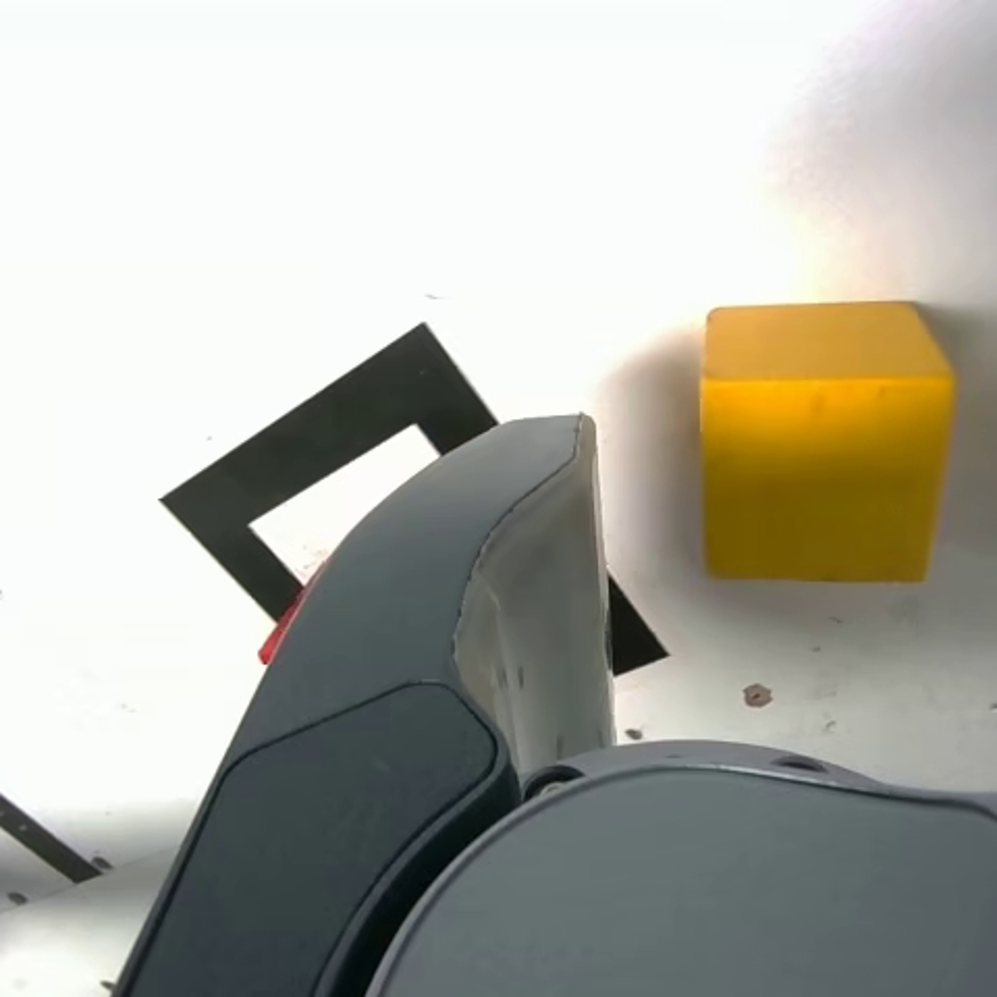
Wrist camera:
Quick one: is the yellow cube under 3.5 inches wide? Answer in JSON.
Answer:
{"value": true}
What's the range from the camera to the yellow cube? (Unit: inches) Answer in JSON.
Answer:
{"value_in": 5.3}
